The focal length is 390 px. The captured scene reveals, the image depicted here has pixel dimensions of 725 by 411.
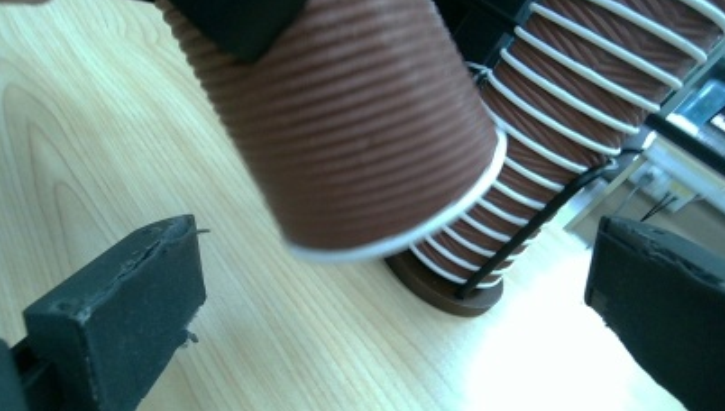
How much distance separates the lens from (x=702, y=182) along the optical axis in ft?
3.90

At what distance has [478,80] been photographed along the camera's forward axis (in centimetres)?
23.5

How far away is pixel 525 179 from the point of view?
0.22m

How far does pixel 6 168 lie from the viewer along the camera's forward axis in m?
0.19

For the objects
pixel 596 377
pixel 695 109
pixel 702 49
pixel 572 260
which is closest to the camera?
pixel 702 49

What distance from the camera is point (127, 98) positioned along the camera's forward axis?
0.27m

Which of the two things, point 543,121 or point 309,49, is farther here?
point 543,121

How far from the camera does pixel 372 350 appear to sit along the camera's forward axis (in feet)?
0.69

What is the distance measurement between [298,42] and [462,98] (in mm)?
45

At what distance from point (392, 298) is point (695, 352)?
0.613ft

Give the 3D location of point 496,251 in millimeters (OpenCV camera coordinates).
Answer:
(83, 28, 243)

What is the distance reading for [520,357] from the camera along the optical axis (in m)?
0.27

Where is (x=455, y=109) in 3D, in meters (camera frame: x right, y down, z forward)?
(0.023, -0.024, 0.099)

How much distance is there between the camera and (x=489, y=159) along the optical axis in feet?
0.36

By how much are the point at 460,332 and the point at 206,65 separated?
0.23 meters

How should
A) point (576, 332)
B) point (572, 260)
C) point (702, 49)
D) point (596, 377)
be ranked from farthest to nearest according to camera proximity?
1. point (572, 260)
2. point (576, 332)
3. point (596, 377)
4. point (702, 49)

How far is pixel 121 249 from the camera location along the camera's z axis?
0.257 ft

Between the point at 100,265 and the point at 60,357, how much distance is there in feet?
0.06

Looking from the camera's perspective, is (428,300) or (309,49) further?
(428,300)

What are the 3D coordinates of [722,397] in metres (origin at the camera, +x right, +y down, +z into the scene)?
(0.060, 0.032, 0.066)

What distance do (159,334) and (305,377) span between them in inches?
4.54

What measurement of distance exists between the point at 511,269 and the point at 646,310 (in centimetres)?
28.3

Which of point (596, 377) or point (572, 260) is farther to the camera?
point (572, 260)
